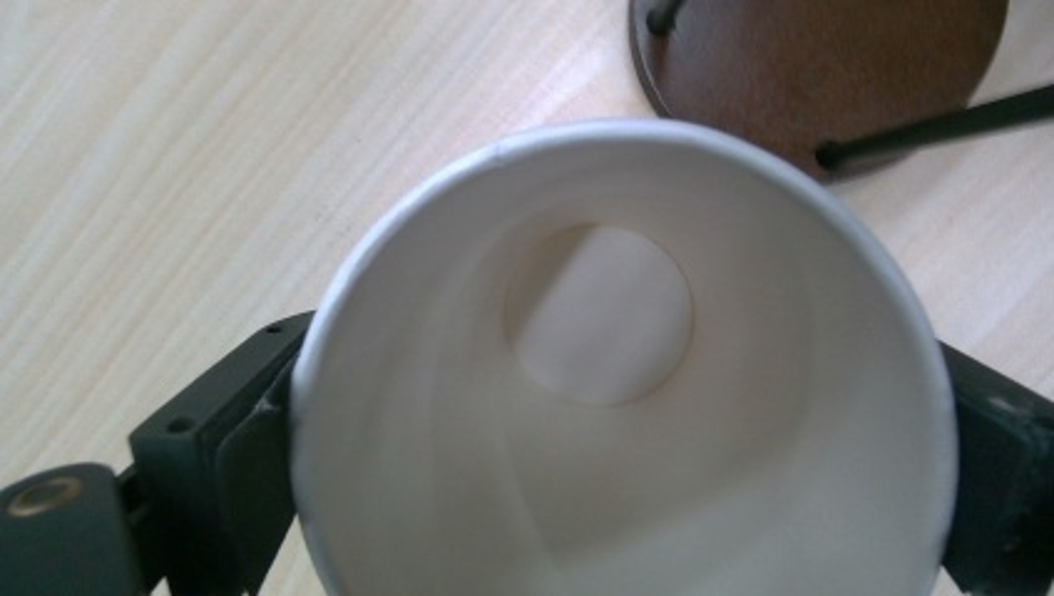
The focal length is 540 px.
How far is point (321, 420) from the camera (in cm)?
7.0
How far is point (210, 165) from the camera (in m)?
0.180
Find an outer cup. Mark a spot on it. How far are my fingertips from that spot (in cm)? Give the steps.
Where the fingertips would meet: pixel (573, 333), depth ≈ 11.4 cm
Outer cup: pixel (707, 455), depth ≈ 10.2 cm
Forward = object depth − fingertip depth = 10.2 − 11.4 = -1.2 cm
Right of the fingertips ≈ 2.4 cm
Down from the fingertips ≈ 2.2 cm
Distance = √(forward² + right² + down²) = √((-1.2)² + 2.4² + 2.2²) = 3.5 cm
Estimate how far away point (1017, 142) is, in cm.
16.8
